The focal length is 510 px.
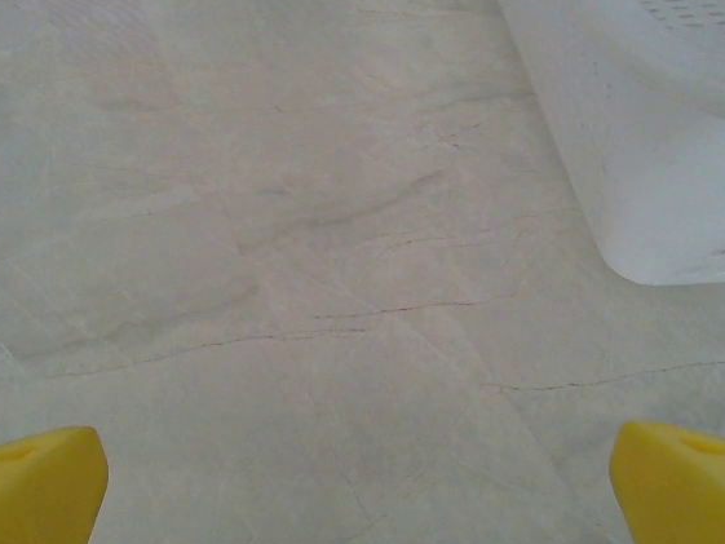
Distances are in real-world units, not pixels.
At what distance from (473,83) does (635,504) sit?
22.6cm

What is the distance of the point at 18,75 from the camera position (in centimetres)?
30.1

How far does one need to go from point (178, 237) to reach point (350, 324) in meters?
0.087

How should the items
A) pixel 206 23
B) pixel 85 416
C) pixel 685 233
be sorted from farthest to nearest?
1. pixel 206 23
2. pixel 85 416
3. pixel 685 233

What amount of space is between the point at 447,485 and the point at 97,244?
0.558ft

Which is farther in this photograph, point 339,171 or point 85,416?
point 339,171

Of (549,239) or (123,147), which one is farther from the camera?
(123,147)

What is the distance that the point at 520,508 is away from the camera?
14.5 centimetres

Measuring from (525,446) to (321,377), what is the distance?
2.66 inches

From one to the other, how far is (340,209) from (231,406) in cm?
9.3

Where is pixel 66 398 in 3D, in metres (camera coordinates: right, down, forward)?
(-0.102, 0.044, 0.173)

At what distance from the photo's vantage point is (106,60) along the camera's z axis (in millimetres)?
305

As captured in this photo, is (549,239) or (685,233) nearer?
(685,233)

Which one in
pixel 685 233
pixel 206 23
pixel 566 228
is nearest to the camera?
pixel 685 233

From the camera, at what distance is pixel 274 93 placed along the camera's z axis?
272 mm

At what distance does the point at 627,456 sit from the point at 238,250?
0.158 m

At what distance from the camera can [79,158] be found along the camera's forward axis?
249 millimetres

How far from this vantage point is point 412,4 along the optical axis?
0.321m

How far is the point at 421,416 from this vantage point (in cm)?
16.3

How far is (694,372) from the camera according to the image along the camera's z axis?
166 mm

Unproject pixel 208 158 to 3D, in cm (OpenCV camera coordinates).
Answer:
(-7.5, -5.5, 24.3)

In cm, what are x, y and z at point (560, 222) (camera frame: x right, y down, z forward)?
(8.0, -2.0, 20.6)

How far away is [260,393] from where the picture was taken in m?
0.170
